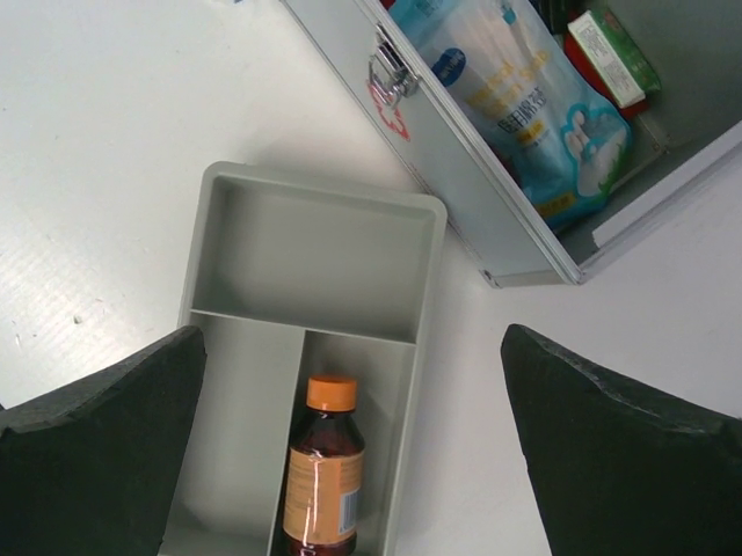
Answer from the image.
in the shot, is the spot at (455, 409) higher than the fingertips No.
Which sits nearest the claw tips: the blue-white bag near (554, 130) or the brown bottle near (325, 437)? The brown bottle.
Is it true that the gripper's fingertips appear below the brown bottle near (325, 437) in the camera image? No.
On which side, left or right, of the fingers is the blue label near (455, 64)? Right.
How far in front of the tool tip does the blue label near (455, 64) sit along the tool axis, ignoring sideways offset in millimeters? 176 millimeters.
